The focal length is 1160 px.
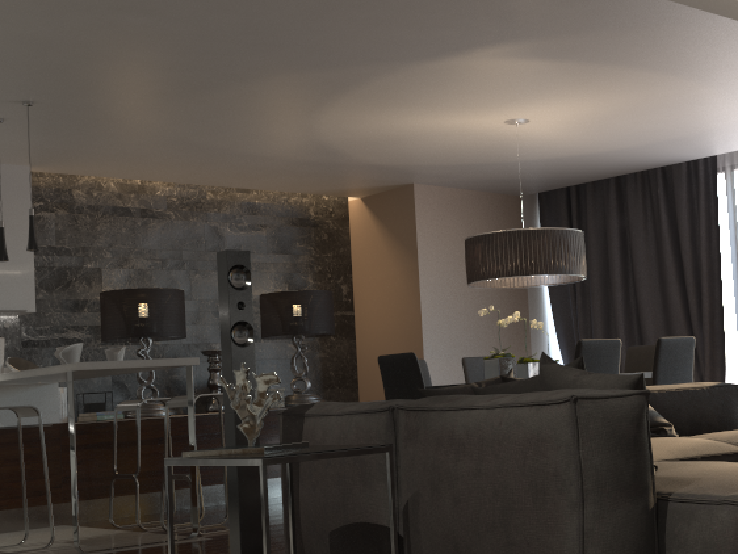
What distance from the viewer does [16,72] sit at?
6.42m

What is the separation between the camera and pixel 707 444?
4.67 metres

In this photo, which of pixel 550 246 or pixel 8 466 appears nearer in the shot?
pixel 550 246

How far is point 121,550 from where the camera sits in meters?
6.39

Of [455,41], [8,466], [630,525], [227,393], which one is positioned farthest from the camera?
[8,466]

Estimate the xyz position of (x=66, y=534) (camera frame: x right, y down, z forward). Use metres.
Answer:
(-1.82, 1.59, 7.54)

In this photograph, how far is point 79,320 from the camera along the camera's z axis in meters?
9.18

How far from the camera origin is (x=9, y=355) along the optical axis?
8.84 metres

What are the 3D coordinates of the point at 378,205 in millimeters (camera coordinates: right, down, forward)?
(100, -626, 10309)

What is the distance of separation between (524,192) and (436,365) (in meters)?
1.89

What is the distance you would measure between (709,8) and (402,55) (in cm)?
164

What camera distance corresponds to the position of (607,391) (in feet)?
10.1

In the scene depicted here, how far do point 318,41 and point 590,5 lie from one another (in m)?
1.38

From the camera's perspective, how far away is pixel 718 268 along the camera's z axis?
943 cm

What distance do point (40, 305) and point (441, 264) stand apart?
314 cm

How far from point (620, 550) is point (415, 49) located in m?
3.70

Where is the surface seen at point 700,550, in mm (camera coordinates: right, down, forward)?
(858, 719, 2915)

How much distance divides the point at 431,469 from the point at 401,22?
9.05ft

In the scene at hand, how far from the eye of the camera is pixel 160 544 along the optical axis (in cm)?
654

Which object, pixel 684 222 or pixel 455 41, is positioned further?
pixel 684 222

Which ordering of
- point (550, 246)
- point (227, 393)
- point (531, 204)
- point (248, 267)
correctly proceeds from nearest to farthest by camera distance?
point (227, 393) < point (248, 267) < point (550, 246) < point (531, 204)

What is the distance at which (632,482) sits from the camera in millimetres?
2990

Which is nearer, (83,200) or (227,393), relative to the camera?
(227,393)
